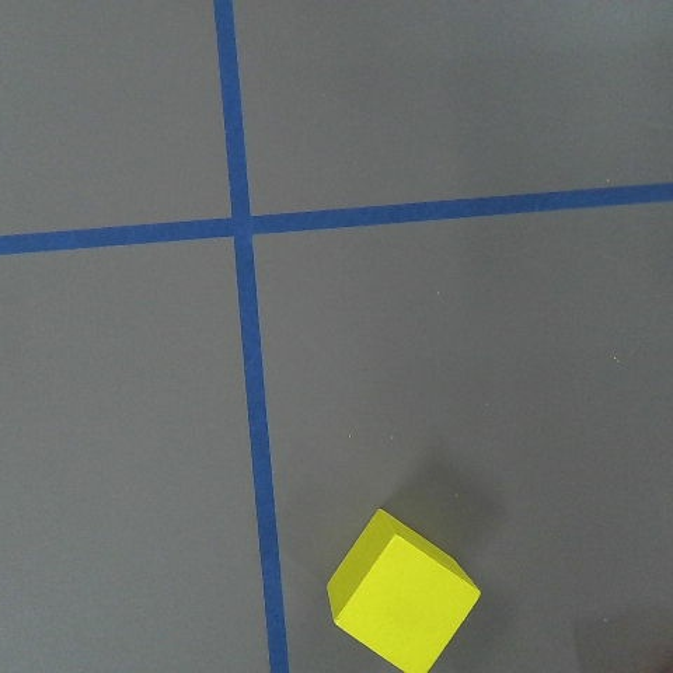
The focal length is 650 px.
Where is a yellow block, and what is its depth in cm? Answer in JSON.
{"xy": [401, 596], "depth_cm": 29.7}
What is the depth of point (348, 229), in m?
0.347
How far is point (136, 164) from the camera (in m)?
0.344
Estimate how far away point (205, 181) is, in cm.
34.5
